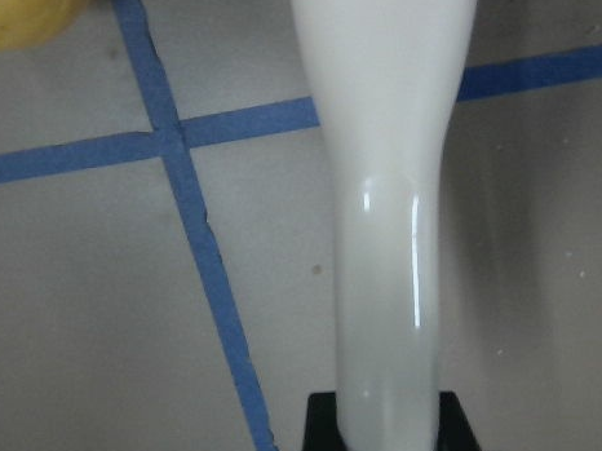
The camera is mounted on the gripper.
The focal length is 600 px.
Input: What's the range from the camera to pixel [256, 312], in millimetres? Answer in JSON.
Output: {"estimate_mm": 227}
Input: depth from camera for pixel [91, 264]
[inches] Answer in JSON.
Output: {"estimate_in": 8.9}
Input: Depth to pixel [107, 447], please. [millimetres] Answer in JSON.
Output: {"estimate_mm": 266}
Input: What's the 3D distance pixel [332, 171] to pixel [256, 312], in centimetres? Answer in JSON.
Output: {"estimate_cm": 11.2}
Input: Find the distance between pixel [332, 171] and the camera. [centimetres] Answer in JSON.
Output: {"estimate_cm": 12.6}
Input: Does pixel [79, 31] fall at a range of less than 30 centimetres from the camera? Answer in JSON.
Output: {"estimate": true}
